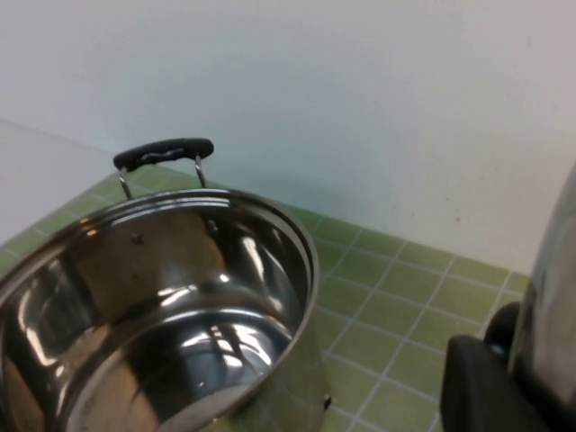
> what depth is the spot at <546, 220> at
About 17.3 in
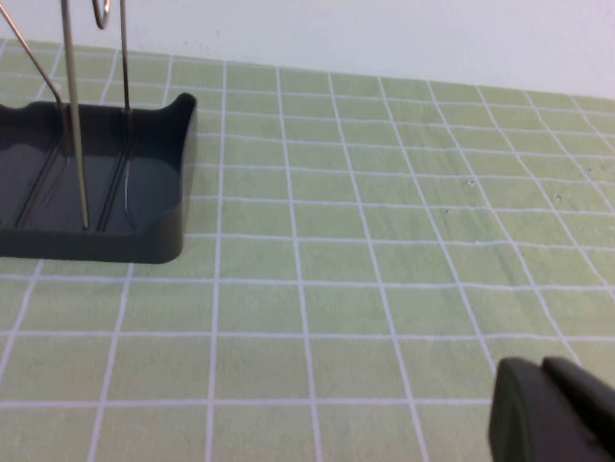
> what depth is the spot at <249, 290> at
About 13.3 in
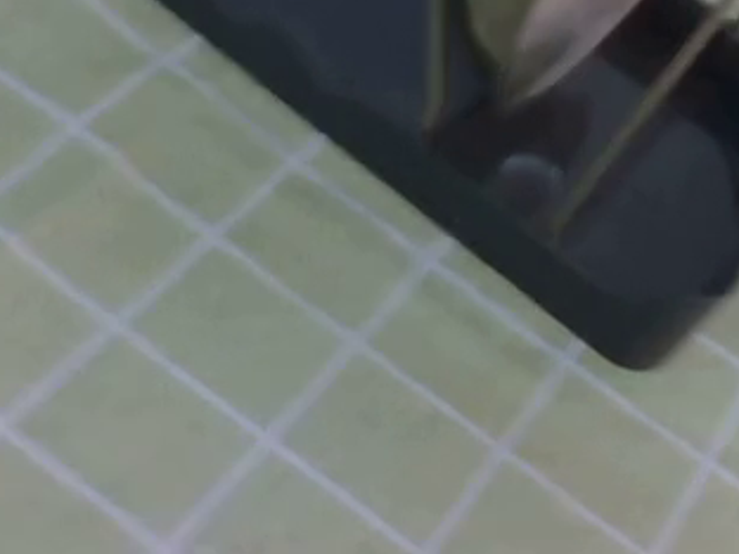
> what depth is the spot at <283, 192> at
About 15.9 in
